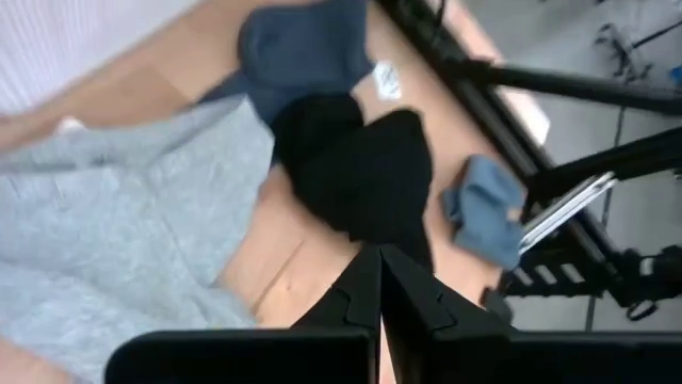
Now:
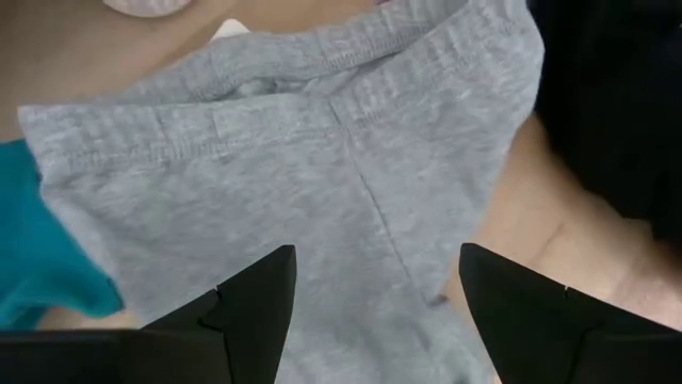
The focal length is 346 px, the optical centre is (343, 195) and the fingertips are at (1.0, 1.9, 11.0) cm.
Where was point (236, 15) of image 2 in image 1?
[76, 112]
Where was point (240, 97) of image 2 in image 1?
[76, 170]
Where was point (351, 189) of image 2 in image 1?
[154, 221]
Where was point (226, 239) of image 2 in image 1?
[63, 257]
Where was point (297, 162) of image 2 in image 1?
[117, 207]
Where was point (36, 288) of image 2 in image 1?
out of view
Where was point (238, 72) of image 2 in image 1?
[75, 154]
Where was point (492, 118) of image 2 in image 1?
[245, 177]
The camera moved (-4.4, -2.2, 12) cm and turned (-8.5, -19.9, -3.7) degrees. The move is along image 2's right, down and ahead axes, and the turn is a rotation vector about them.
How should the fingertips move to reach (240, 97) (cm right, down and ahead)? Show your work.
Same point in image 1: (76, 170)
Lens distortion: small, but the shift is too small to rely on once the turn is undone
Estimated depth ≈ 13.9 cm
Right of the camera = (x - centre x) · depth / focal length = (240 - 343) · 13.9 / 346 = -4.1 cm
Down from the camera = (y - centre y) · depth / focal length = (97 - 195) · 13.9 / 346 = -3.9 cm
Offset = (right, down, depth) - fingertips = (-4.1, -3.9, 13.9) - (1.0, 1.9, 11.0) = (-5.1, -5.8, 2.9) cm
Would the fingertips close on that exact spot? no
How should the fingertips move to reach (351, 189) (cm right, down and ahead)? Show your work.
Same point in image 1: (154, 221)
Lens distortion: small
With the camera's turn undone = (154, 221) rotated by (8.5, 19.9, 3.7) degrees = (290, 162)
Shift in x = 290 - 351 = -61 px
Pixels from centre = 290 - 343 = -53 px
Depth = (focal length · move right - pixels from centre · move ahead) / shift = (346 · (-4.4) - (-53) · 12) / (-61) = (-1522.4 - (-636)) / (-61) = -886.4 / (-61) = 14.5 cm
Right of the camera = (x - centre x) · depth / focal length = (351 - 343) · 14.5 / 346 = 0.3 cm
Down from the camera = (y - centre y) · depth / focal length = (189 - 195) · 14.5 / 346 = -0.3 cm
Offset = (right, down, depth) - fingertips = (0.3, -0.3, 14.5) - (1.0, 1.9, 11.0) = (-0.7, -2.2, 3.5) cm
Would the fingertips close on that exact spot? no
